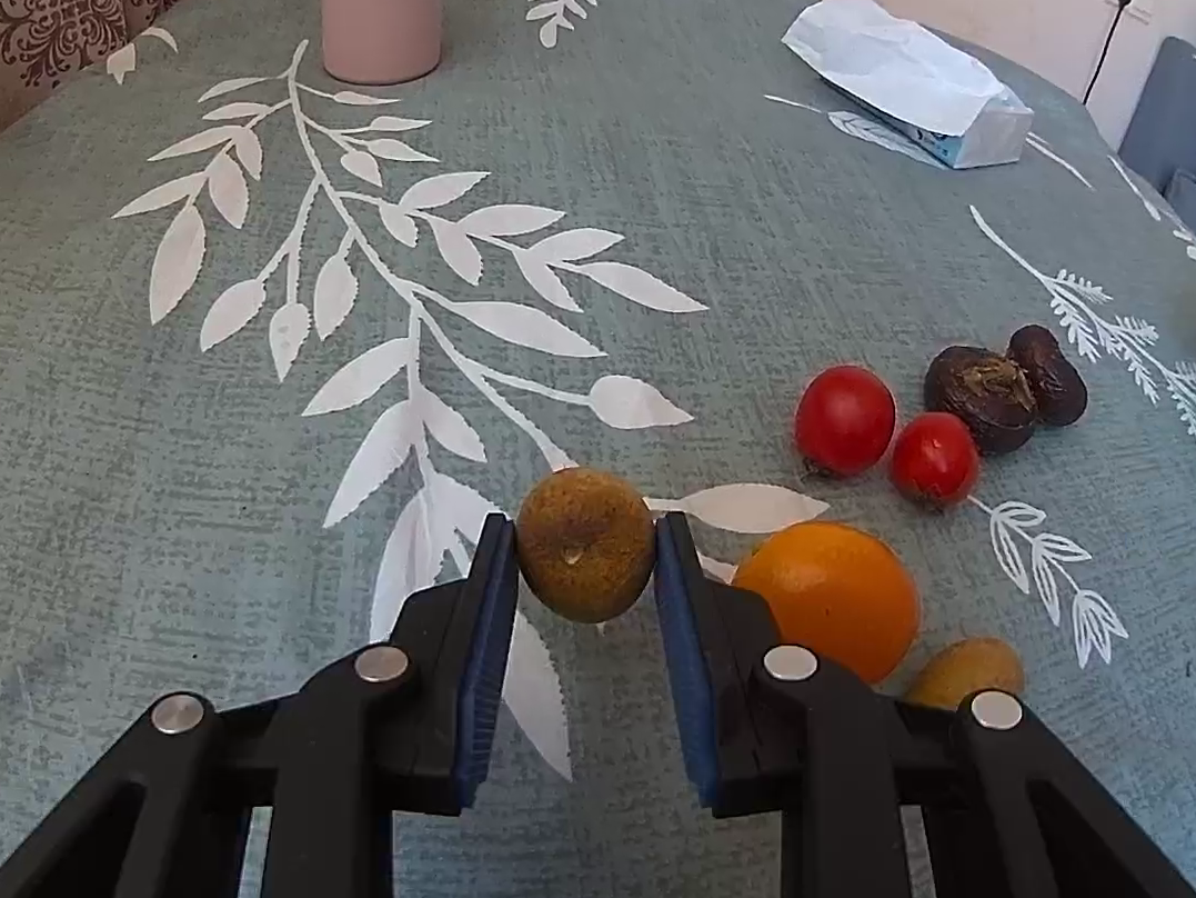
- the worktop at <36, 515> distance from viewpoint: 12.4 centimeters
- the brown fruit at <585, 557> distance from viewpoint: 11.0 centimeters
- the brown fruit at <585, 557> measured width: 2.3 centimeters
